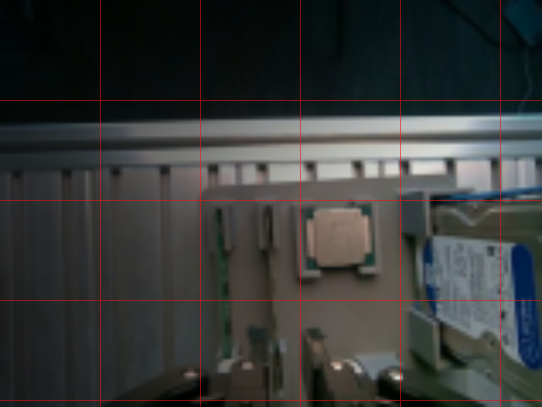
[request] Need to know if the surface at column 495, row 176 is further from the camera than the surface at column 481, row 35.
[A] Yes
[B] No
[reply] [B] No
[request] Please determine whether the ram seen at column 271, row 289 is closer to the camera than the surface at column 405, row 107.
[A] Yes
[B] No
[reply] [A] Yes
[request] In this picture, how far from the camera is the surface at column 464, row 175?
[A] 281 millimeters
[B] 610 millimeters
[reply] [A] 281 millimeters
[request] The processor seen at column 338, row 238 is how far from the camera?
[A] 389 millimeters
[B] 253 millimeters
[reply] [B] 253 millimeters
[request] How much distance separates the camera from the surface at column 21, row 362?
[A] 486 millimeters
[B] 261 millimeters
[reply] [B] 261 millimeters
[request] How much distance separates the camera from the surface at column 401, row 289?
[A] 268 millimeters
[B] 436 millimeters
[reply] [A] 268 millimeters
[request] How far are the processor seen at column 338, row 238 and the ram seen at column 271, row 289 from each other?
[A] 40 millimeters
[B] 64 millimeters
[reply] [B] 64 millimeters
